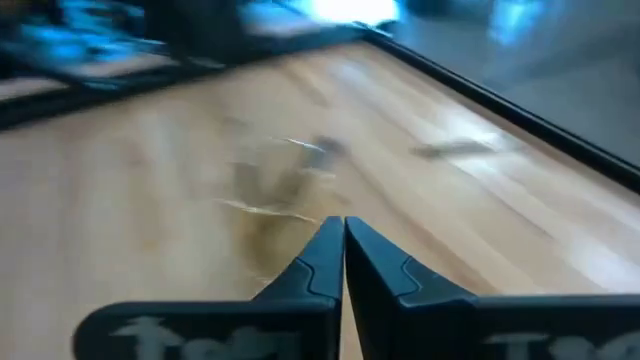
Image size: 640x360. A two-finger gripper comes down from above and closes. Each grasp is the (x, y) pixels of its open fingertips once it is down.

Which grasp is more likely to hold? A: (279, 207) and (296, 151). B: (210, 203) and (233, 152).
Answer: A

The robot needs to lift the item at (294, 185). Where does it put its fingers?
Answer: [[233, 175], [331, 177]]

